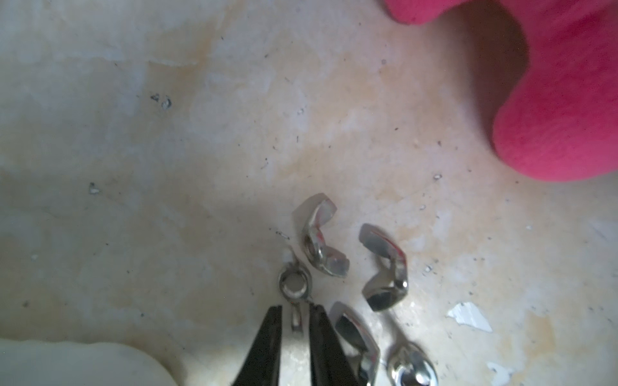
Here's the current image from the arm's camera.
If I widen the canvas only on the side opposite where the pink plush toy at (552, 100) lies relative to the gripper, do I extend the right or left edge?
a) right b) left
b
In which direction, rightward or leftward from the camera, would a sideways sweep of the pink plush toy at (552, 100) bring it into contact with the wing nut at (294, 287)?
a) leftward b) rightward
a
